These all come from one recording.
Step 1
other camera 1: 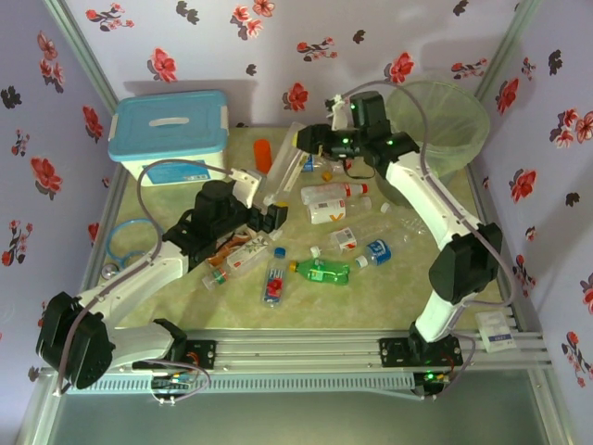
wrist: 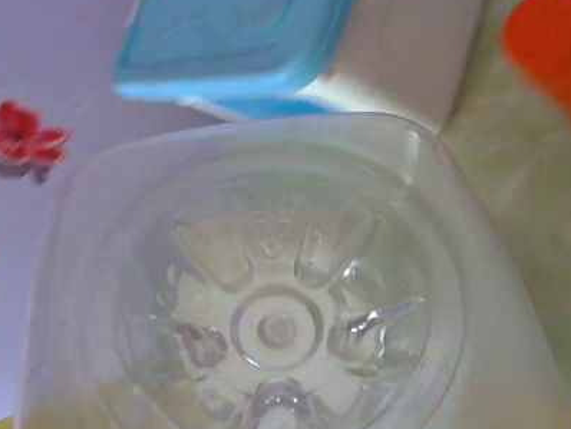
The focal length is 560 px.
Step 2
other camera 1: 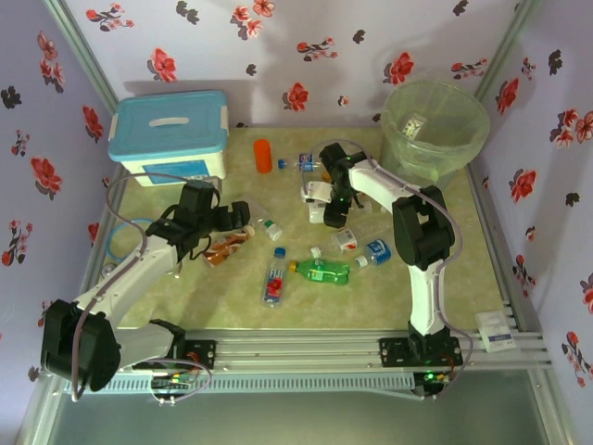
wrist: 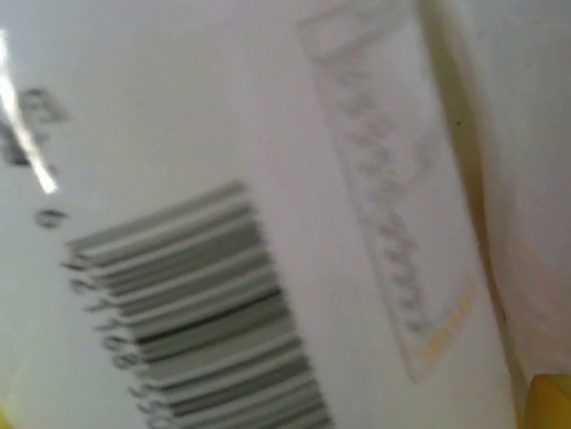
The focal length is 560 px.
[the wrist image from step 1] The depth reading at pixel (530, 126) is 0.410 m.
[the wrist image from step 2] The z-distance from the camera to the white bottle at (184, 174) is 0.040 m.
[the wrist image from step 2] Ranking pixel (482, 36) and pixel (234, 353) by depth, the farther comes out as pixel (482, 36).
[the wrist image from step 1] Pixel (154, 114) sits 0.728 m from the camera.
